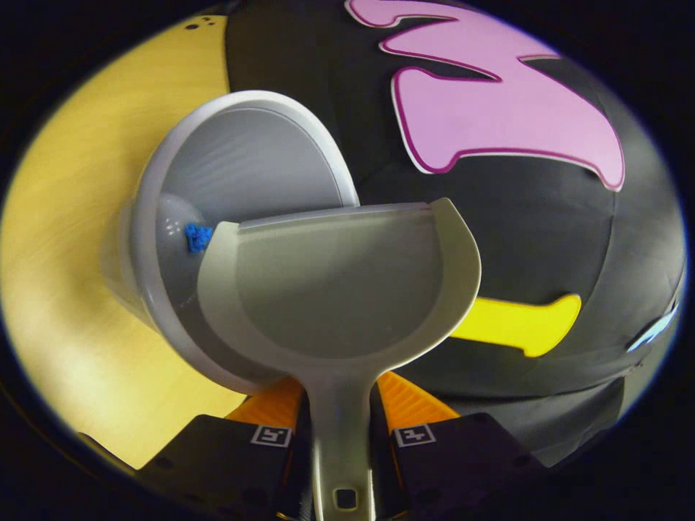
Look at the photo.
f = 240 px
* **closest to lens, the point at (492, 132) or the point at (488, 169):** the point at (492, 132)
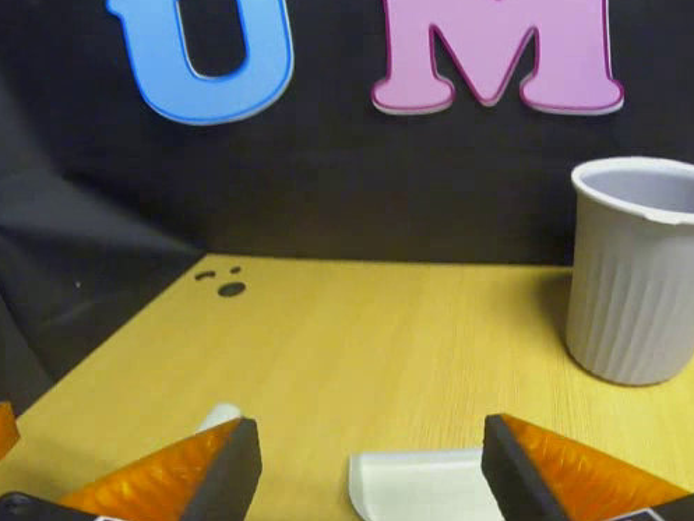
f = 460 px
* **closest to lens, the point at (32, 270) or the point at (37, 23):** the point at (37, 23)
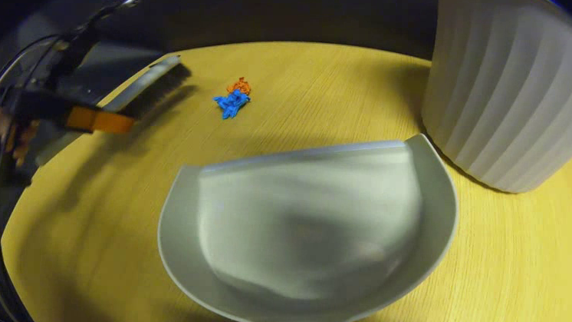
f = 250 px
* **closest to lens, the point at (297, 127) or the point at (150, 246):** the point at (150, 246)
